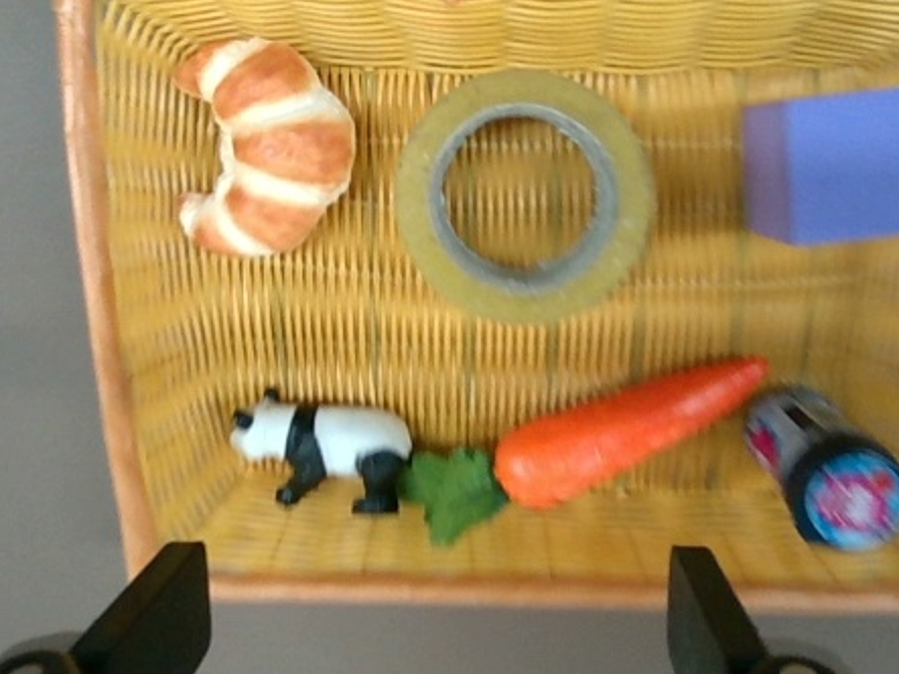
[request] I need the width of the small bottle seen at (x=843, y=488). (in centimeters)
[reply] Close to 4.3 cm.
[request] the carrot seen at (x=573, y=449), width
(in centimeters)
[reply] About 3.3 cm across.
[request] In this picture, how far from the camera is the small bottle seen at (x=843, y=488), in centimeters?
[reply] That's 32.4 cm.
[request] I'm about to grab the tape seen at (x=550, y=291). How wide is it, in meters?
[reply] Just about 0.111 m.
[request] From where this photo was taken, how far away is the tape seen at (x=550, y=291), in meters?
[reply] Close to 0.348 m.
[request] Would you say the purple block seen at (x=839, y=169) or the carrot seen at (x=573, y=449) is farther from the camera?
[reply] The carrot lies farther out.
